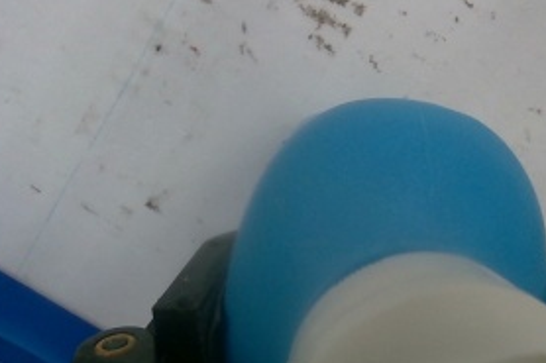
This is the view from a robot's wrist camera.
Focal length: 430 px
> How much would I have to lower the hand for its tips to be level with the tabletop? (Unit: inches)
About 4.5 in.
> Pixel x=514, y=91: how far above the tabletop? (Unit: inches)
About 0.0 in.
